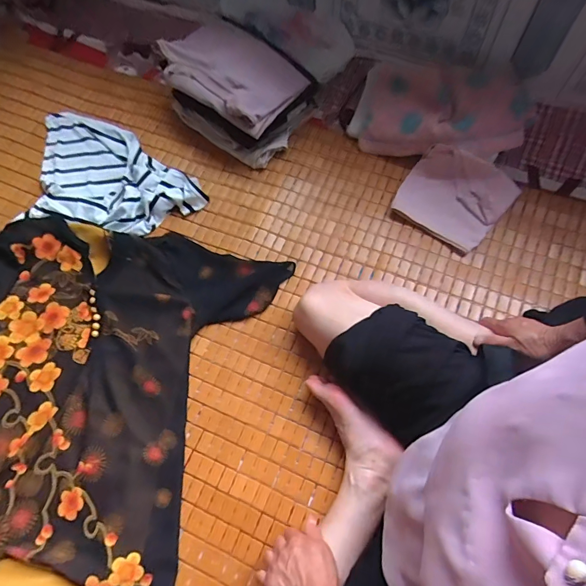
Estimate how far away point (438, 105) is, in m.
0.733
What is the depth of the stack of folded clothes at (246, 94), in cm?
85.7
